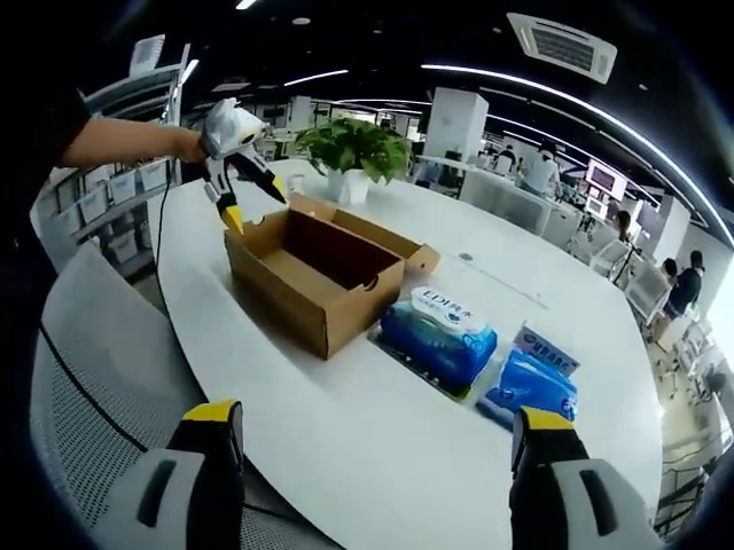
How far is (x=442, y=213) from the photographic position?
0.85m

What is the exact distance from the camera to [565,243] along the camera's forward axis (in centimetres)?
223.3

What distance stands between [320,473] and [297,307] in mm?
188

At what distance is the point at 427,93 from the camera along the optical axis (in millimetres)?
4200

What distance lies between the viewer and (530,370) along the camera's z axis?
238 mm

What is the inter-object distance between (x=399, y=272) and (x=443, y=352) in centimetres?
12.8

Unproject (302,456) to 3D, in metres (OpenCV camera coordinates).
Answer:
(-0.076, 0.162, 0.196)

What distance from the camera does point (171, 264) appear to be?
406 millimetres

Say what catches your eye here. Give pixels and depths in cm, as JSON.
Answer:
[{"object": "potted plant", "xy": [353, 149], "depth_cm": 63.1}, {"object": "white round table", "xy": [344, 435], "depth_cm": 22.2}]

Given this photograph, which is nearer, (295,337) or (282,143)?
(295,337)

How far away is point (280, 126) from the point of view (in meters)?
4.98

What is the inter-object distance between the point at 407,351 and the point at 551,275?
588 millimetres

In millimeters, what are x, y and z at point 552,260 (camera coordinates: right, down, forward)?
(629, -127, 708)

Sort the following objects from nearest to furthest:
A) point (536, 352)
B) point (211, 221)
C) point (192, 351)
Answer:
1. point (192, 351)
2. point (536, 352)
3. point (211, 221)

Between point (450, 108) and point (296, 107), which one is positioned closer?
point (450, 108)

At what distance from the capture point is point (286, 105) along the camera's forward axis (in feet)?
15.35

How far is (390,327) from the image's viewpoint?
320mm

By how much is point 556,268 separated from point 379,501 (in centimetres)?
82.7
